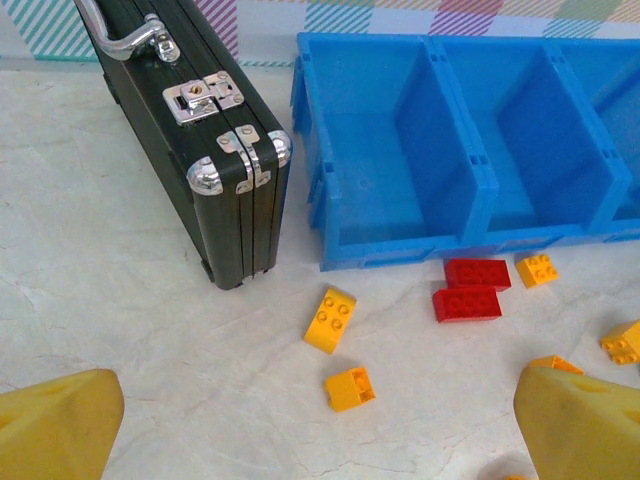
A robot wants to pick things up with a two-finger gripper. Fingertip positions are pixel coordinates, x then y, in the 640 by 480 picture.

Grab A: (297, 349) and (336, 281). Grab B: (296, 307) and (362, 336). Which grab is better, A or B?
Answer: B

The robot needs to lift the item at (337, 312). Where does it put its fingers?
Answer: [[306, 308], [353, 332]]

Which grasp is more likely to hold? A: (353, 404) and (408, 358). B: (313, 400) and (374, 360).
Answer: B

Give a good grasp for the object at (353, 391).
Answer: [[339, 361], [360, 417]]

